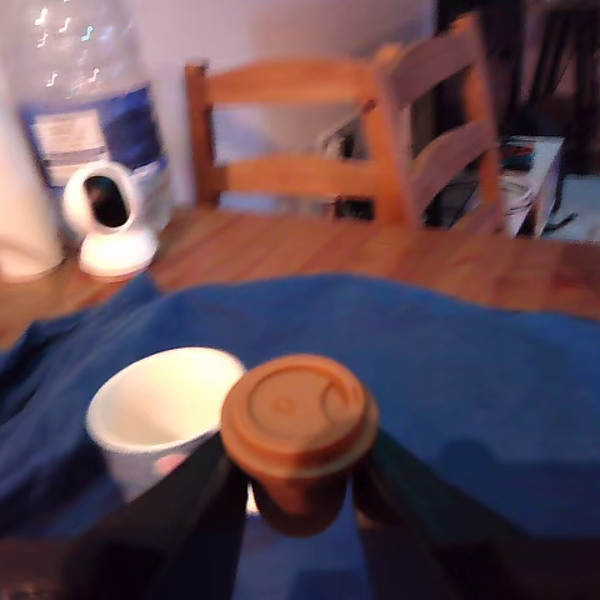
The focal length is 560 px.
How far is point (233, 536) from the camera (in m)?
0.107
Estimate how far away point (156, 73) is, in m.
0.800
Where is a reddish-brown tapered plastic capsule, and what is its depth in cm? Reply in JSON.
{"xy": [300, 430], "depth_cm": 9.9}
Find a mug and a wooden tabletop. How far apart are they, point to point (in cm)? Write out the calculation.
Mug: pixel (164, 411), depth: about 33.0 cm
Wooden tabletop: pixel (396, 256), depth: about 57.9 cm
Offset in the image plane: about 22.1 cm
Depth offset = 57.9 - 33.0 = 24.9 cm
Distance = sqrt(offset in the image plane^2 + depth offset^2) = sqrt(22.1^2 + 24.9^2) = 33.3 cm
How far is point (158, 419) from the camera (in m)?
0.328
